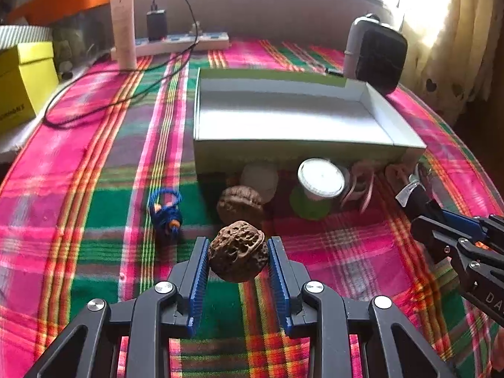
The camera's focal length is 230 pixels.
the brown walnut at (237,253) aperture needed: 1.1 in
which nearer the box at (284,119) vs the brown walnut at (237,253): the brown walnut
